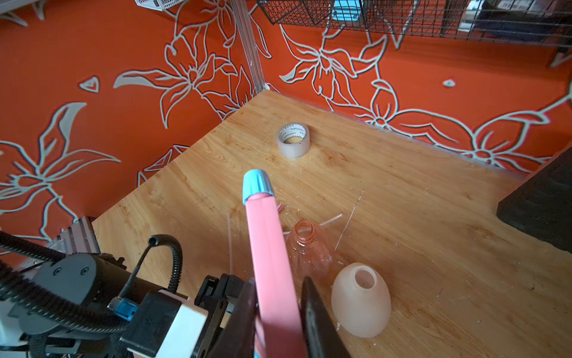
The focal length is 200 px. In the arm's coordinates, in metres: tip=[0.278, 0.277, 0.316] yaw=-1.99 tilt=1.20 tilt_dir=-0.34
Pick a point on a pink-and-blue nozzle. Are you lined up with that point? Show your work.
Pink-and-blue nozzle: at (265, 236)
Going straight down, the gripper lands at: (281, 288)
Gap right in the image ≈ -0.003 m
Gap up in the image ≈ 0.015 m
Image right, in the arm's axes = (cos(yaw), sin(yaw)) = (cos(-1.99), sin(-1.99)) = (-0.407, -0.913)
Image up, in the arm's axes = (-sin(yaw), cos(yaw)) = (0.913, -0.407)
Move = gap right × image right + gap up × image up = -0.003 × (-0.407, -0.913) + 0.015 × (0.913, -0.407) = (0.015, -0.003) m
New position = tip + move = (0.278, 0.277) + (0.015, -0.003) = (0.293, 0.274) m
Length of the move = √(0.015² + (-0.003)²) = 0.015 m
Lined up (within 0.02 m)? 0.015 < 0.02, so yes
